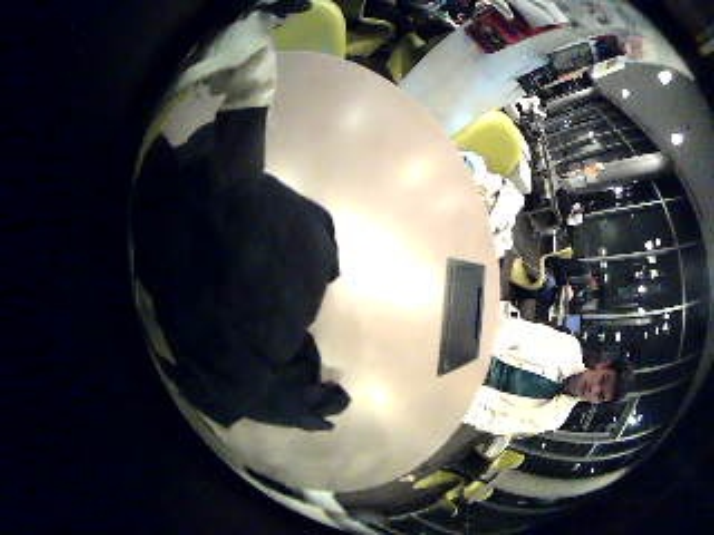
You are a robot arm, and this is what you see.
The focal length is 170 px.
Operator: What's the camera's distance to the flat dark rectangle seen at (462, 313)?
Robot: Depth: 12.6 inches.
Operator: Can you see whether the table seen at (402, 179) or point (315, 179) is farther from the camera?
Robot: Looks like the table seen at (402, 179).
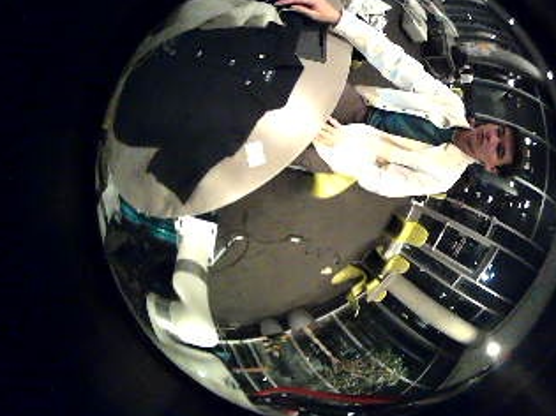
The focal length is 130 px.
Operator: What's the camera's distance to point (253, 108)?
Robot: Depth: 9.7 inches.
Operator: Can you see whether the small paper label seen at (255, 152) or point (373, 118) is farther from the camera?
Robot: Looks like point (373, 118).
